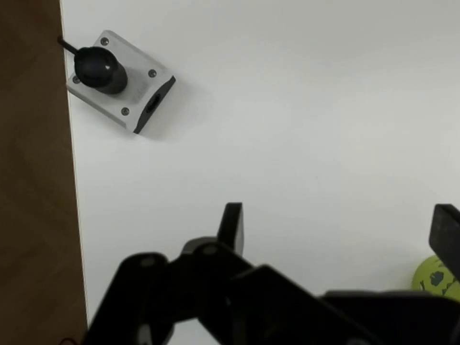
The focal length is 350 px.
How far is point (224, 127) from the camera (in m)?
0.422
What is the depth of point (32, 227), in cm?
111.3
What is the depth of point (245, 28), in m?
0.422
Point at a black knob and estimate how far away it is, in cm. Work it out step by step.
Location: (100, 70)
Edges: (93, 87), (109, 51)
Size in the image = sqrt((109 - 93)^2 + (87 - 51)^2) = 39 px
Real size: about 3.6 cm
Depth = focal length * real size / size in the image = 350 * 3.6 / 39 = 32.3 cm
